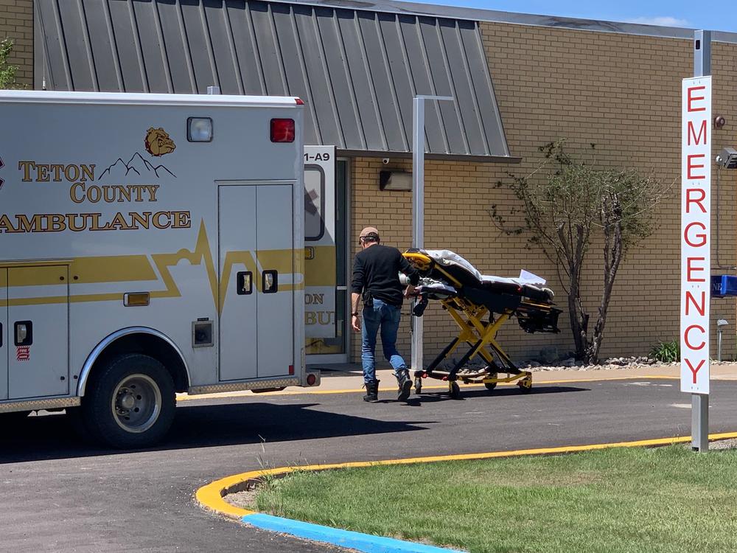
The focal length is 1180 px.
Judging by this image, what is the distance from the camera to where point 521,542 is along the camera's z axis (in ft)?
22.3

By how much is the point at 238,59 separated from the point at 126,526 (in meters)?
10.1

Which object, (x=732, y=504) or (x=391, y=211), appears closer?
(x=732, y=504)

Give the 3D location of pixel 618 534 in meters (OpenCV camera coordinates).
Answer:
(1.49, 1.53, 7.04)

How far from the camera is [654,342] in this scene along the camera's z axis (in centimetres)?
2052

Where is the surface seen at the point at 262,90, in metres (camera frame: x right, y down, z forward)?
(-1.48, -2.59, 16.47)

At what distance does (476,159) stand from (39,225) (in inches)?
365

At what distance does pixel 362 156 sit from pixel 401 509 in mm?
9718

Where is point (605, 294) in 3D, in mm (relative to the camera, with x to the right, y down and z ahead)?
(3810, 290, 19047)

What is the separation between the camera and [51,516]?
780cm

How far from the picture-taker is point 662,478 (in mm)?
8836

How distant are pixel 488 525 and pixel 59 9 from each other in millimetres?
10798

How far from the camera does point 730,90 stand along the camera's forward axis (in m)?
21.2

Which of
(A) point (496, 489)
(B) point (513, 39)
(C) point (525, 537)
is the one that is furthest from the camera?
(B) point (513, 39)

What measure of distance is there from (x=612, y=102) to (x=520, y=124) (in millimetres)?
1921

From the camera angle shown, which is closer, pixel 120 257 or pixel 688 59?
pixel 120 257

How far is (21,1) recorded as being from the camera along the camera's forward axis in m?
15.5

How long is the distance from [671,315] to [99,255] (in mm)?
13003

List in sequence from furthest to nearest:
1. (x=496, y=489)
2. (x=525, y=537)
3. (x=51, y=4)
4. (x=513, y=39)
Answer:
(x=513, y=39) > (x=51, y=4) > (x=496, y=489) > (x=525, y=537)

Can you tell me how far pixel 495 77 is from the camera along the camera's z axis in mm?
18984

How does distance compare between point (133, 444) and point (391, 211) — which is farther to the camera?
point (391, 211)

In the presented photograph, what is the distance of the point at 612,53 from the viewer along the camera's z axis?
65.8 feet

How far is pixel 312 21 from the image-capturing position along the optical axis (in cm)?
1741
